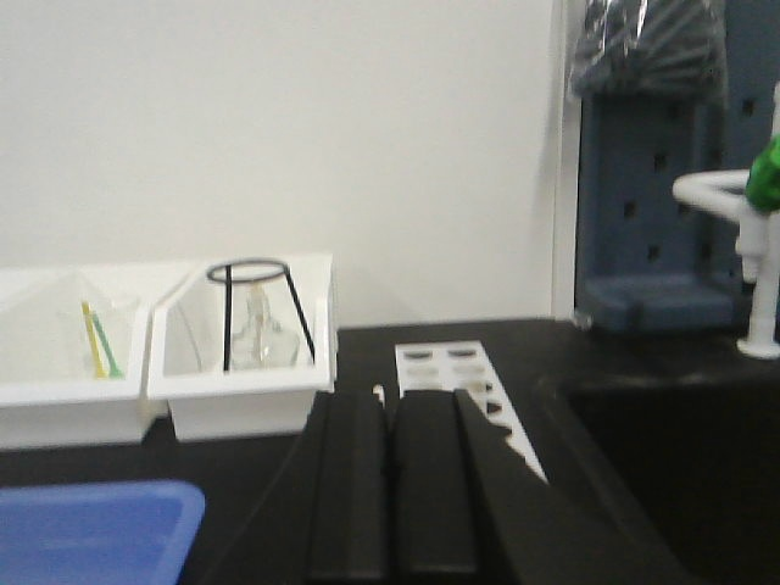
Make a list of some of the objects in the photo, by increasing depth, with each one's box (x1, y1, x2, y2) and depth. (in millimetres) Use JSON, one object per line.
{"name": "blue plastic tray", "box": [0, 480, 205, 585], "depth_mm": 422}
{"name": "white perforated board", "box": [395, 341, 546, 481], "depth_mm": 450}
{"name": "white pipe stand", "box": [673, 84, 780, 360], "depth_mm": 494}
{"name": "white plastic bin", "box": [0, 262, 193, 448], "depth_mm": 521}
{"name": "white plastic bin", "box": [147, 254, 336, 441], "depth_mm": 540}
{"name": "yellow green stick", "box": [82, 301, 107, 379], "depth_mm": 624}
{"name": "clear plastic bag", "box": [569, 0, 728, 105], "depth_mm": 664}
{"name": "blue plastic rack", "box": [575, 0, 780, 333], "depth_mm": 797}

